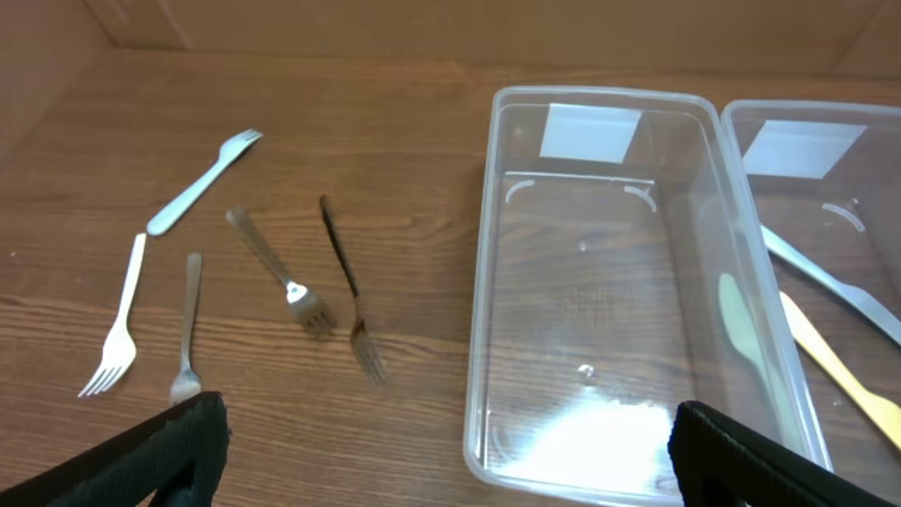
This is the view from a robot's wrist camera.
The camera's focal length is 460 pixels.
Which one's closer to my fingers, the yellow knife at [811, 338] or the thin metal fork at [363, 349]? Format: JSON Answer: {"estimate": "thin metal fork"}
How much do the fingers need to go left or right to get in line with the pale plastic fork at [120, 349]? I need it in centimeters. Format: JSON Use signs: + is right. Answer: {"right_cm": -27.6}
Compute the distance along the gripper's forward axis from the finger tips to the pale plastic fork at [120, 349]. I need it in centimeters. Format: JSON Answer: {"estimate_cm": 23.3}
